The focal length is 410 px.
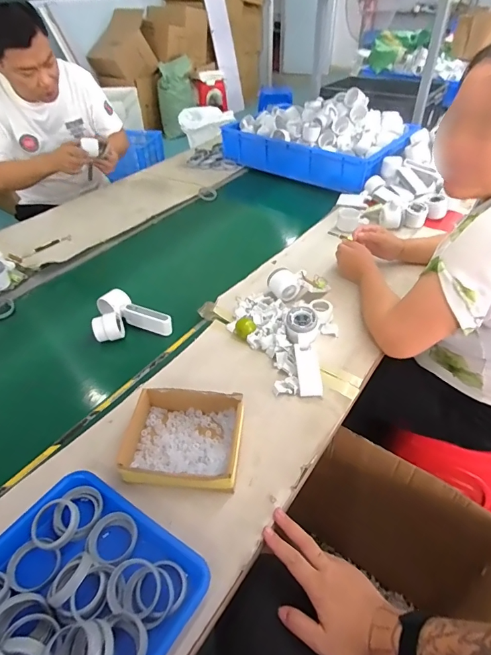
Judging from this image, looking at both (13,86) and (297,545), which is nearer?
(297,545)

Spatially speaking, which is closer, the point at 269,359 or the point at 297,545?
the point at 297,545

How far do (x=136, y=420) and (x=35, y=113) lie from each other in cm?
144.7

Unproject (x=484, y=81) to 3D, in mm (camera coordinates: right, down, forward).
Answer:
(339, -349, 575)

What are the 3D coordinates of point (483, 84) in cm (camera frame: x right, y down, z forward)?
(33.9, -34.6, 57.7)

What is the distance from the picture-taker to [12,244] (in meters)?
1.21

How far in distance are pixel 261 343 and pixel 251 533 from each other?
1.164 ft

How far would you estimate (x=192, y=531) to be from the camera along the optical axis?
54.5 cm

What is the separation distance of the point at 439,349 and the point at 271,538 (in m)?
0.53

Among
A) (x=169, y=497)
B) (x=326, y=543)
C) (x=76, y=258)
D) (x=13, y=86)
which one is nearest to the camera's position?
(x=169, y=497)

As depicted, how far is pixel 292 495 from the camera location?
57.9 cm

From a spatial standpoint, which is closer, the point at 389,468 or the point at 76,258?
the point at 389,468

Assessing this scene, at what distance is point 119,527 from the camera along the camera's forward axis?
547mm

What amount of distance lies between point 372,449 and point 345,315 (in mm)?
293

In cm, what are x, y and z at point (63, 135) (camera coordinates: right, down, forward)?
(-72.4, -76.2, 161.3)

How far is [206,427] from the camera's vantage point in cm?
65.2

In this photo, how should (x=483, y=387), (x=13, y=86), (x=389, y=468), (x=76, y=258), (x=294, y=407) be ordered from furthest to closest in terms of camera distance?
(x=13, y=86) → (x=76, y=258) → (x=389, y=468) → (x=483, y=387) → (x=294, y=407)

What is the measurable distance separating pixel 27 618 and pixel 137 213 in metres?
1.09

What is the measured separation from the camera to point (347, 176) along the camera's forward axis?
1.33 meters

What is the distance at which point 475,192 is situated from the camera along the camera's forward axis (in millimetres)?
655

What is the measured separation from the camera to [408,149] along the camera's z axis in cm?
132.9

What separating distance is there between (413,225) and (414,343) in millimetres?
563

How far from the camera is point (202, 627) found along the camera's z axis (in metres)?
0.46
